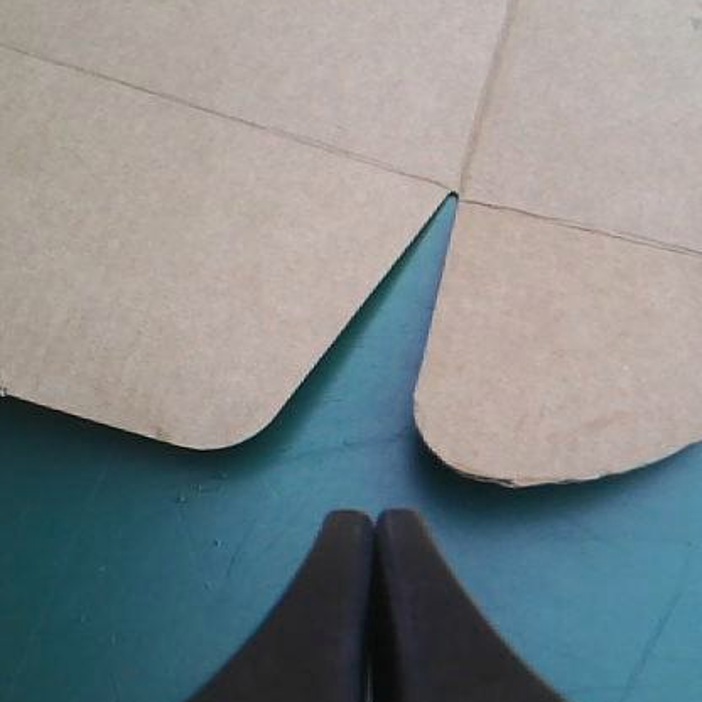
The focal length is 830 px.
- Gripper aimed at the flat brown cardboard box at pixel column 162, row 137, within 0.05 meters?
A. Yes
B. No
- B. No
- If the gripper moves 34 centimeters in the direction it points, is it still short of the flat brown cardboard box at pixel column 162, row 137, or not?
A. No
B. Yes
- A. No
